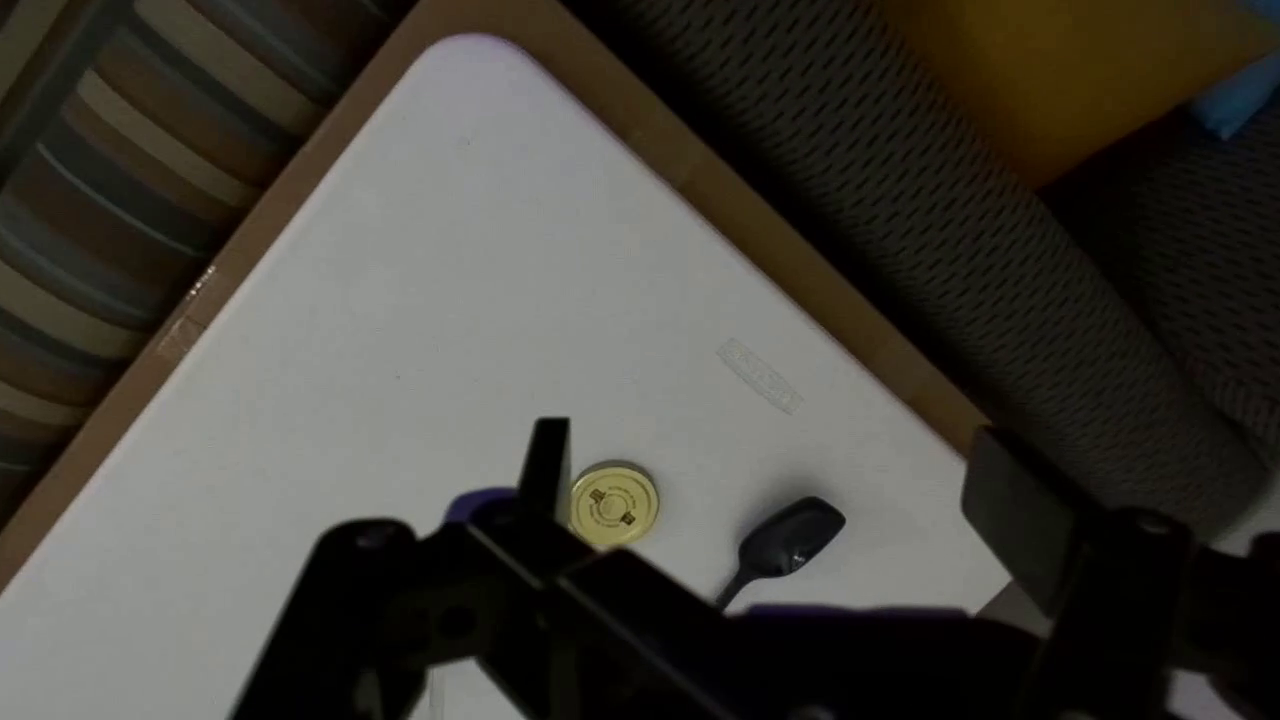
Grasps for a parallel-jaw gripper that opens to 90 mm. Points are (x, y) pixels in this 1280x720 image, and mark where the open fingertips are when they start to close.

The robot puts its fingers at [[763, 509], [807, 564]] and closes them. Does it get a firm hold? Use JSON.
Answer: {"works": true}

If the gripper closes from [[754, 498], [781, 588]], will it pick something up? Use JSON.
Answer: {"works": true}

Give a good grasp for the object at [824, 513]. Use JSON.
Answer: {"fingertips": [[762, 501], [812, 570]]}

